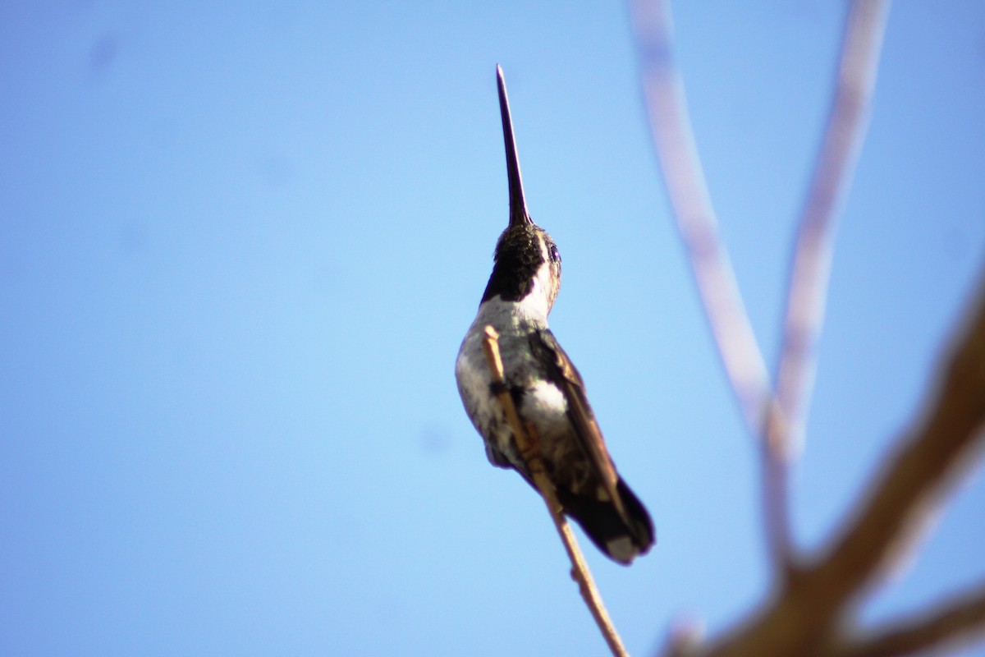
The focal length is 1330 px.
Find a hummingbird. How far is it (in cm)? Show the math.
Position in the image: (542, 381)
Edge pixels: (498, 66), (612, 558)
Size in the image = √((612 − 498)² + (558 − 66)²) = 505 px
Actual size ≈ 10.6 cm
Depth = focal length × actual size ÷ size in the image = 1330 × 10.6 ÷ 505 = 27.9 cm
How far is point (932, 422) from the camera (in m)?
0.13
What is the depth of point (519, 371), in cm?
28.1
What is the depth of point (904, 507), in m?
0.13
